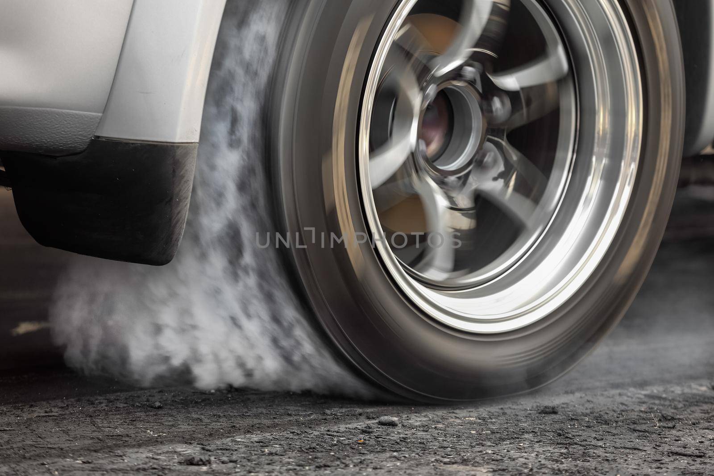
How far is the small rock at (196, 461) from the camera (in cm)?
530.2
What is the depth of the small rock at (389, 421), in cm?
541.6
